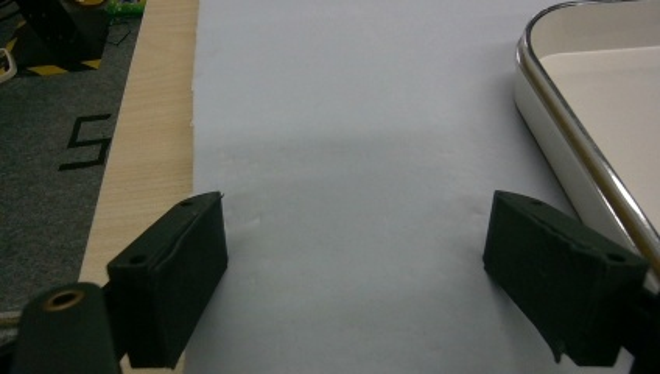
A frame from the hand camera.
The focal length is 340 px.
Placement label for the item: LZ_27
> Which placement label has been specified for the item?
LZ_27
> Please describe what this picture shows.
The picture shows two dark gripper fingers above a table covered with a pale grey sheet, with part of a white, metallic-rimmed tray-like object on the right and a dark carpeted floor on the left.
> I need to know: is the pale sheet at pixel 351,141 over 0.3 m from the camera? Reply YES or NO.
NO
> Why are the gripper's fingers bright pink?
They are not pink; they are dark, nearly black.
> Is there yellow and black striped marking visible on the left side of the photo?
Yes, yellow and black striped marking is visible there.
